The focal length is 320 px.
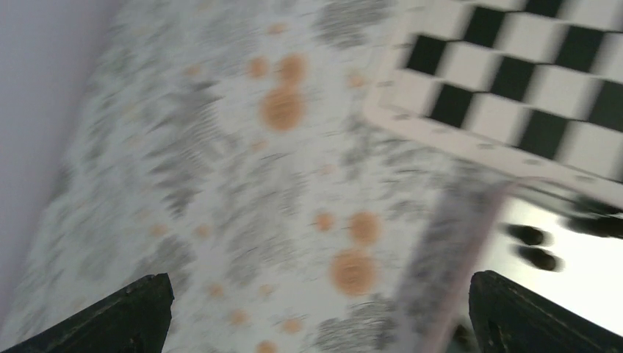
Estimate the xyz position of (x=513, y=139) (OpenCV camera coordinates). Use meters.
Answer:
(0.166, -0.030, 0.261)

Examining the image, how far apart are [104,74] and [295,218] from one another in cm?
31.0

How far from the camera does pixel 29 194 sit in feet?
1.274

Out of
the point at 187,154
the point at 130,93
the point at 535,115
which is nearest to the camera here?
the point at 535,115

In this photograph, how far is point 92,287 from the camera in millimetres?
370

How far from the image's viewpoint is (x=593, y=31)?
0.828ft

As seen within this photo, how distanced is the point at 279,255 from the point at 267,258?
0.53 inches

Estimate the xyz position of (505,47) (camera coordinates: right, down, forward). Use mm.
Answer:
(165, -109, 269)

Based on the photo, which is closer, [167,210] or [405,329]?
[405,329]

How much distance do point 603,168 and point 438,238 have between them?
13.4 cm

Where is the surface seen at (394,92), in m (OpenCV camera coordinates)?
(0.076, -0.077, 0.293)

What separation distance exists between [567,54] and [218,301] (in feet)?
1.263

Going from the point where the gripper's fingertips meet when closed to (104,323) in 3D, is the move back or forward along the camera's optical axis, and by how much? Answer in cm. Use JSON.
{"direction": "back", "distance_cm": 2.7}

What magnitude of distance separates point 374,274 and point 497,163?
14.1 centimetres

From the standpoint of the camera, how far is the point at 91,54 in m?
0.395

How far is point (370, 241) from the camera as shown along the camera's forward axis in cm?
28.7

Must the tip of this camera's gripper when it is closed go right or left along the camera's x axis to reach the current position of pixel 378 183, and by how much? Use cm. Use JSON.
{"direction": "right", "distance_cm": 5.8}

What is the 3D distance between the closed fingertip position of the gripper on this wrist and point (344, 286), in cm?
20.7

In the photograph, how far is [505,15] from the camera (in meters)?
0.271

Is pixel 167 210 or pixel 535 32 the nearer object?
pixel 535 32

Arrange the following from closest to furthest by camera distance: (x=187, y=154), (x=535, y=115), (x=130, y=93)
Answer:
1. (x=535, y=115)
2. (x=187, y=154)
3. (x=130, y=93)

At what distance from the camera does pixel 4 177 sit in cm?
35.9

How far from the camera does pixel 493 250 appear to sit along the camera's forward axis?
10.16 inches

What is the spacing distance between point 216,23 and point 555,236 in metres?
0.387

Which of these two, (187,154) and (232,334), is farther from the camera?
(187,154)

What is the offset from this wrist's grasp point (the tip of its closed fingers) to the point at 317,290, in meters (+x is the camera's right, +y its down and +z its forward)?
(0.003, 0.073, 0.201)

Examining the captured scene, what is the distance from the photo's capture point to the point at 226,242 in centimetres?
32.7
